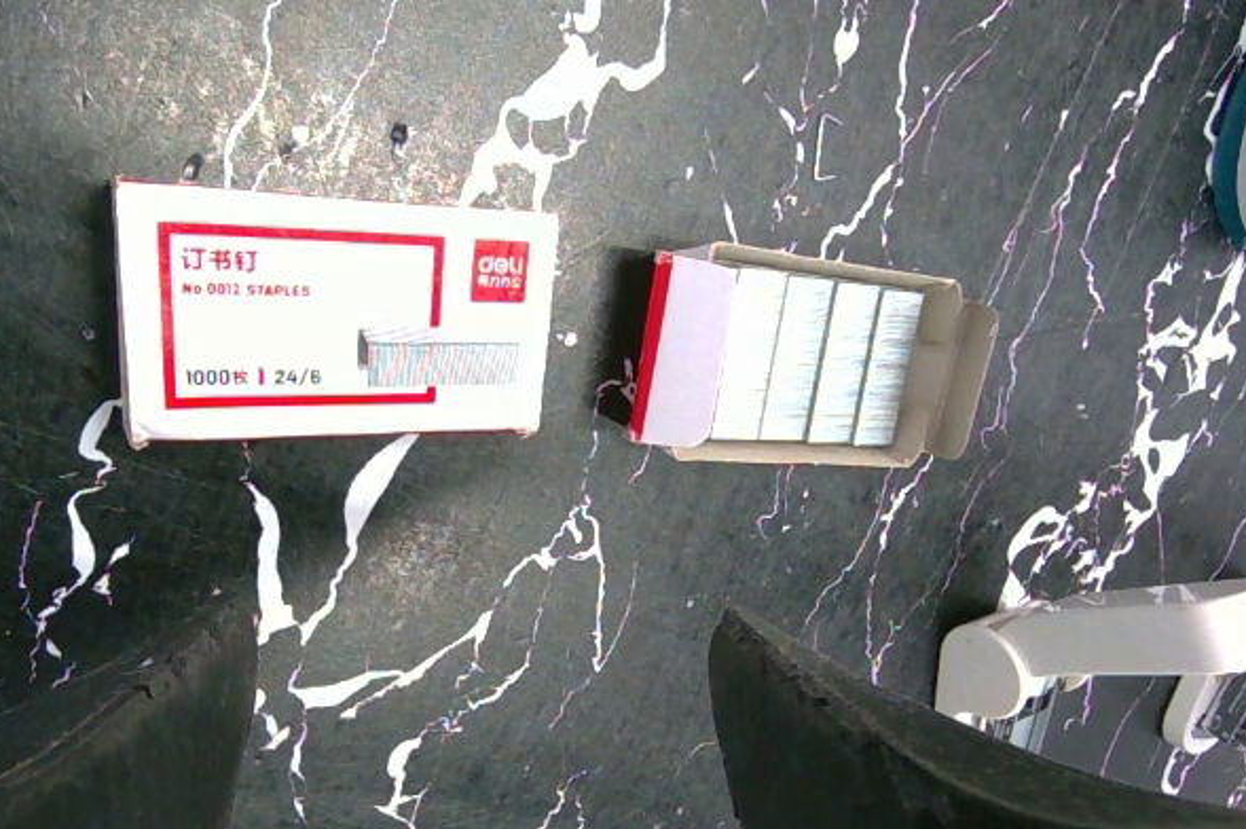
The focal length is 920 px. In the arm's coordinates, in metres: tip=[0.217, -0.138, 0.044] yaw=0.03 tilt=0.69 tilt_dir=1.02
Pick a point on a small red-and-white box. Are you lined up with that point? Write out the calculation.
Small red-and-white box: pixel (328, 311)
Spot straight below the gripper: (411, 560)
Gap right in the picture ≈ -0.018 m
Gap up in the picture ≈ 0.050 m
Picture right, in the arm's axes = (cos(yaw), sin(yaw)) = (cos(0.03), sin(0.03)) = (1.000, 0.030)
Picture up, in the arm's axes = (-sin(yaw), cos(yaw)) = (-0.030, 1.000)
Move = gap right × picture right + gap up × picture up = -0.018 × (1.000, 0.030) + 0.050 × (-0.030, 1.000) = (-0.019, 0.049) m
New position = tip + move = (0.217, -0.138) + (-0.019, 0.049) = (0.198, -0.089) m
Distance to move = √((-0.019)² + 0.049²) = 0.053 m
Lined up (within 0.02 m)? 0.053 ≥ 0.02, so no
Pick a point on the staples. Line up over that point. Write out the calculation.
Staples: pixel (813, 352)
Spot straight below the gripper: (411, 560)
Gap right in the picture ≈ 0.088 m
Gap up in the picture ≈ 0.035 m
Picture right, in the arm's axes = (cos(yaw), sin(yaw)) = (cos(0.03), sin(0.03)) = (1.000, 0.030)
Picture up, in the arm's axes = (-sin(yaw), cos(yaw)) = (-0.030, 1.000)
Move = gap right × picture right + gap up × picture up = 0.088 × (1.000, 0.030) + 0.035 × (-0.030, 1.000) = (0.087, 0.038) m
New position = tip + move = (0.217, -0.138) + (0.087, 0.038) = (0.304, -0.100) m
Distance to move = √(0.087² + 0.038²) = 0.095 m
Lined up to begin with (within 0.02 m)? 0.095 ≥ 0.02, so no
